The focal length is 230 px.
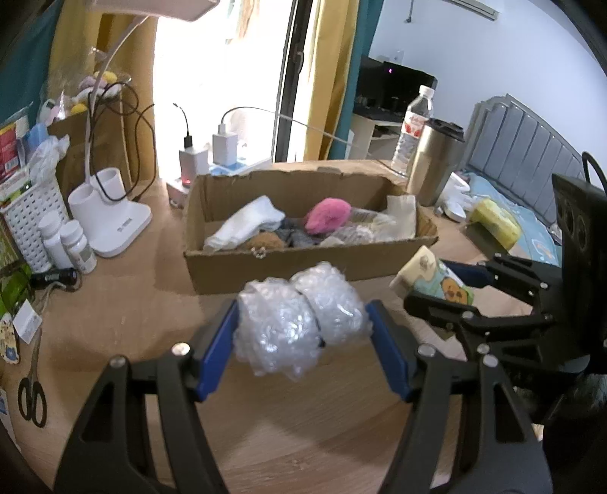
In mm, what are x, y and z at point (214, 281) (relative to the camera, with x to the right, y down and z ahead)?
(-76, 31, 192)

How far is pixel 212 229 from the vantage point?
10.62 inches

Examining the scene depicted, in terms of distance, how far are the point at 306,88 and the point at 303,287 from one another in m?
1.01

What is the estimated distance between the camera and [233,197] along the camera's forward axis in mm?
268

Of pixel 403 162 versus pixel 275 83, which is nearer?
pixel 403 162

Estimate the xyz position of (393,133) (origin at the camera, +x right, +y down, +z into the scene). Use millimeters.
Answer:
(626, -765, 1371)

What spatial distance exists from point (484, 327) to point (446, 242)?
0.908 feet

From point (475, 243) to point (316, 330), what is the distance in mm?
398

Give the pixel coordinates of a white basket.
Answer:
(27, 213)

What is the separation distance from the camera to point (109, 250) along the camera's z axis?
0.684 ft

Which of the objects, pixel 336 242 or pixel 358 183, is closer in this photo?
pixel 336 242

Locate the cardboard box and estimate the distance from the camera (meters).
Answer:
(266,266), 0.188 meters

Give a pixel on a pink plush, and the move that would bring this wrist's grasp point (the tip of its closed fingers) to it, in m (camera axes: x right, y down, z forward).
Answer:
(328, 215), offset (0.028, -0.066, 0.105)

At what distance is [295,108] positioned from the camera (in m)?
1.10

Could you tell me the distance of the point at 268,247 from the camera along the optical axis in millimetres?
187

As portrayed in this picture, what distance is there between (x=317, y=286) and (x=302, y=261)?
85 mm

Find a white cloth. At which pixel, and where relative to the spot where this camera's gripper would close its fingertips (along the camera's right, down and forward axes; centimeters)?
(247, 224), offset (-5.0, -5.4, 7.9)

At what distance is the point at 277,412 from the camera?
0.14m

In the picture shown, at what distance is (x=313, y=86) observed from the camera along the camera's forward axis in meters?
0.78

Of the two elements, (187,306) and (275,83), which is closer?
(187,306)

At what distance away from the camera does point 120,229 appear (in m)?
0.23
